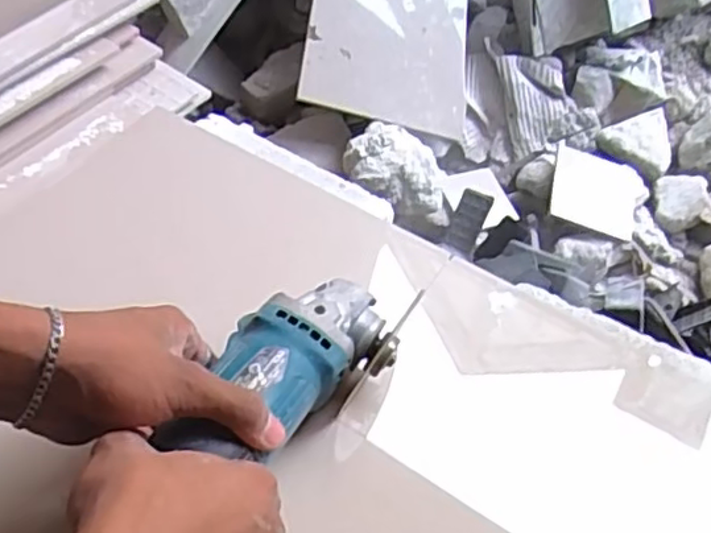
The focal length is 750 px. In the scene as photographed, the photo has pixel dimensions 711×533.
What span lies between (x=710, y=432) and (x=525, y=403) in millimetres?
130

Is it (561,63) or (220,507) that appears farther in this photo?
(561,63)

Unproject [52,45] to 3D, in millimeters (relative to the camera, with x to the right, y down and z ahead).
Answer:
(-279, -204, 681)

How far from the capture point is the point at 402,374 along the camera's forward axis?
0.60 m

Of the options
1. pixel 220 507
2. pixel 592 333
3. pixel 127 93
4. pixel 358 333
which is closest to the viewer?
pixel 220 507

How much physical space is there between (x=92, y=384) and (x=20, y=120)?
40.7 cm

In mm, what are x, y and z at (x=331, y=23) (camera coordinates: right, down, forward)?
(-26, -263, 820)

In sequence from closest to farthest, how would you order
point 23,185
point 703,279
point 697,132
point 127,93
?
point 23,185
point 127,93
point 703,279
point 697,132

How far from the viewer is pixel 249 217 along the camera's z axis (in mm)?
656

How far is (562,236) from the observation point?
2.831 ft

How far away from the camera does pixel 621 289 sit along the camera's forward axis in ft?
2.51

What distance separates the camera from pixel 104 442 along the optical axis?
13.88 inches

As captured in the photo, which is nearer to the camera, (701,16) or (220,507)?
(220,507)

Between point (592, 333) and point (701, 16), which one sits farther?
point (701, 16)

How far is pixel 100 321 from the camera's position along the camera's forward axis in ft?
1.24

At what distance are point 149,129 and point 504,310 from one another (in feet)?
1.15

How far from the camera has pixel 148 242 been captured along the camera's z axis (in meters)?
0.66

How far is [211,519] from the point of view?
327 mm

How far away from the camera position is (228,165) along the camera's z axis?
66.2 cm

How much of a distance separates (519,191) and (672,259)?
183mm

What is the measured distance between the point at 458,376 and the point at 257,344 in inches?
8.54

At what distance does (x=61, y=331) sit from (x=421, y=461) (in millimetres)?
338

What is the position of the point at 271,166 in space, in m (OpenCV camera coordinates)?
(-0.074, -0.087, 0.657)
